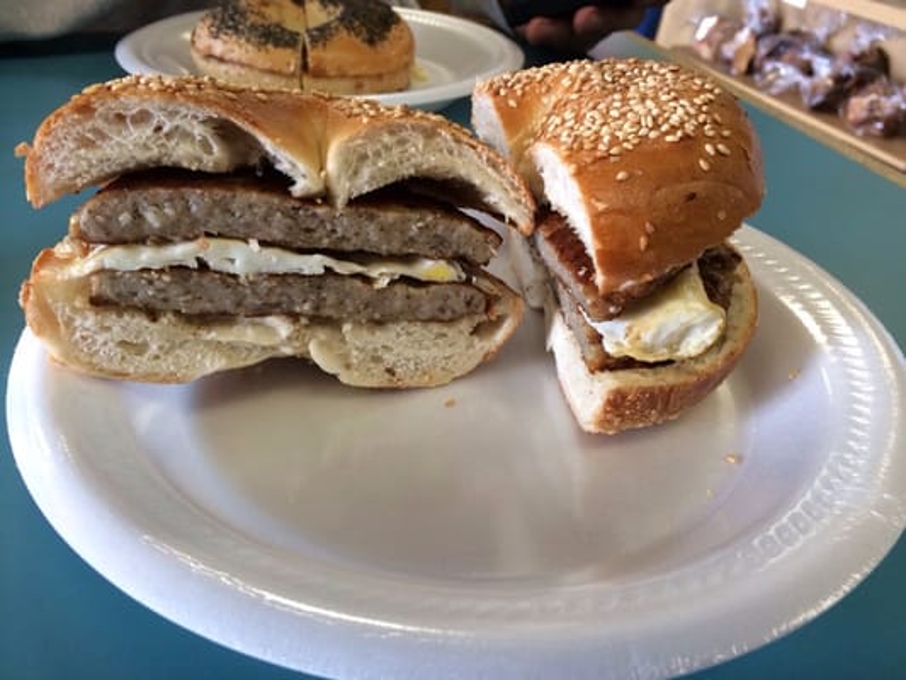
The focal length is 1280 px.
Depth to the bagel sandwich at (267, 235), please. Use a full sentence.
=> The bagel sandwich at (267, 235) sits 12.6 inches from the camera.
How far away from the viewer does the spot at pixel (366, 192) sit? Use a full sentence.
=> The spot at pixel (366, 192) has a depth from the camera of 12.6 inches.
The bagel sandwich at (267, 235) and the bagel bottom half at (255, 337): distance? Use a full sentence.
=> The bagel sandwich at (267, 235) and the bagel bottom half at (255, 337) sit about 1.1 inches from each other.
At what distance from the camera does the bagel bottom half at (255, 337) appear? Use a full sentence.
=> The distance from the camera to the bagel bottom half at (255, 337) is 13.0 inches.
How far is the spot at pixel (560, 390) from where the picture was taken? Use a full sentence.
=> The distance from the camera to the spot at pixel (560, 390) comes out to 13.6 inches.
what is distance of the spot at pixel (361, 226) to the camera
Use a full sentence.
=> The image puts the spot at pixel (361, 226) at a depth of 12.7 inches.
